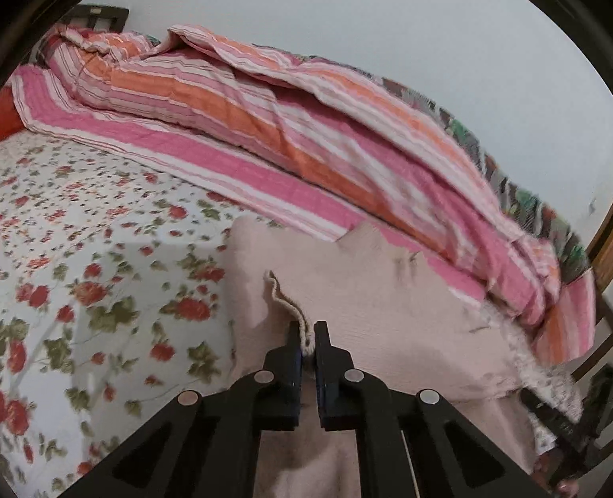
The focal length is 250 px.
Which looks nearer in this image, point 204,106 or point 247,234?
point 247,234

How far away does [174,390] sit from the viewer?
0.098m

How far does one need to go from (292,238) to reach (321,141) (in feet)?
0.503

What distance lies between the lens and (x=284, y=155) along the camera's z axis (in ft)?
1.083

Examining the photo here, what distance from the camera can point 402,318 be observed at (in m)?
0.234

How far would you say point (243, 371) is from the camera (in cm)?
11.8

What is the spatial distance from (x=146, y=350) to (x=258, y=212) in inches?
7.91

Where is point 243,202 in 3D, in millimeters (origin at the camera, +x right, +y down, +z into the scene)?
(-74, -55, 276)

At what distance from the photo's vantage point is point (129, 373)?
90 millimetres

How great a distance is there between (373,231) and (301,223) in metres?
0.093

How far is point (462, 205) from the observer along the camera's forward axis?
13.56 inches

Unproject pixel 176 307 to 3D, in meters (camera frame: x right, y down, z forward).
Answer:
(-0.084, 0.036, 0.139)

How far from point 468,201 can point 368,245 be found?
21.5 cm

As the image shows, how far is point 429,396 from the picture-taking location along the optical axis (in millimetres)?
62

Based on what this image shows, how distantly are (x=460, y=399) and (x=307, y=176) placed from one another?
0.339 m

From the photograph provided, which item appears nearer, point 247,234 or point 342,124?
point 247,234

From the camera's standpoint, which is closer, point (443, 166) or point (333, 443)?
point (333, 443)

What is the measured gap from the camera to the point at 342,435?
10.9cm

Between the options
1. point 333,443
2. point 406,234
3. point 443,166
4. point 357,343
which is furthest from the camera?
point 406,234

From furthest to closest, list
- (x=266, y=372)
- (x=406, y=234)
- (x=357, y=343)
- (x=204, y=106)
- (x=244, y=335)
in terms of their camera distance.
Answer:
(x=406, y=234) > (x=204, y=106) > (x=357, y=343) > (x=244, y=335) > (x=266, y=372)

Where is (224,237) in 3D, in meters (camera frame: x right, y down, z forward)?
(-0.075, -0.011, 0.218)

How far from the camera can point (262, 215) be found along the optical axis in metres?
0.275
